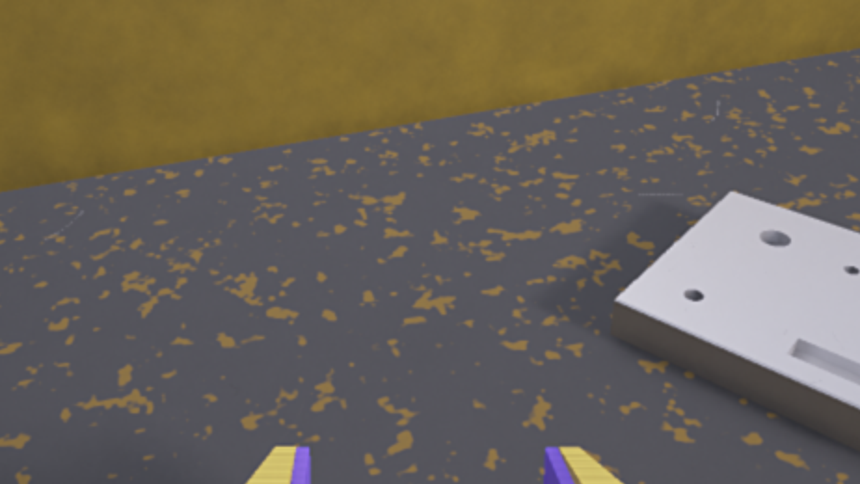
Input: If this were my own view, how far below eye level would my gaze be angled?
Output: roughly 35°
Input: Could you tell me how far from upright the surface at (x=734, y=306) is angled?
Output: roughly 90°
